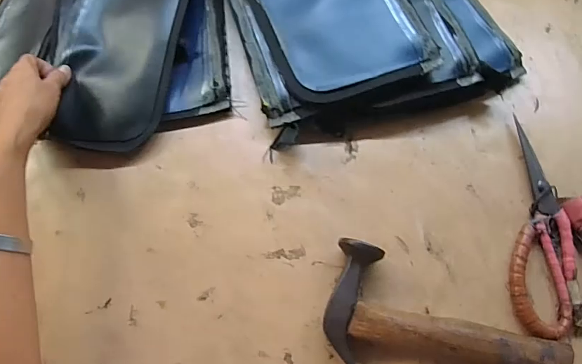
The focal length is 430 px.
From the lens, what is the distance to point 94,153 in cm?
35.1

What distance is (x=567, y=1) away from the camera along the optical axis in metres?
0.39

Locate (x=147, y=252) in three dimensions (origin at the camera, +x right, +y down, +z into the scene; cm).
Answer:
(-11.2, 5.5, 32.3)

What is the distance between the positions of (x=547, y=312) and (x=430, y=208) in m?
0.13

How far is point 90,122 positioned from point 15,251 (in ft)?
0.48

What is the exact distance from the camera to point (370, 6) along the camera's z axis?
13.36 inches

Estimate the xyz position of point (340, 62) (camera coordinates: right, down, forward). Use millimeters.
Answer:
(40, -95, 333)

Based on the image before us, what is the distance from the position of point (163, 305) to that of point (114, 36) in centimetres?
25.2

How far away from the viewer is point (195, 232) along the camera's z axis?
327 millimetres

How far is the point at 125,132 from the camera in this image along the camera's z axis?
348 mm

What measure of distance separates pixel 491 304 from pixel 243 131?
239 mm

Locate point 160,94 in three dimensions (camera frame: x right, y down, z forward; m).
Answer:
(-0.109, -0.077, 0.352)

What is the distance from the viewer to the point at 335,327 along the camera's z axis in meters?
0.28

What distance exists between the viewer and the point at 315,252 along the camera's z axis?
0.32 meters

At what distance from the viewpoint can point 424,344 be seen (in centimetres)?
27.0

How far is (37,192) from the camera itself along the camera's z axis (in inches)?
13.50
